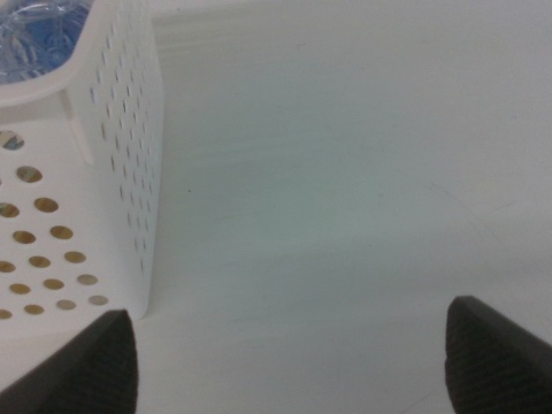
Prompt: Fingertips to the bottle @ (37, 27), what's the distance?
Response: approx. 26.0 cm

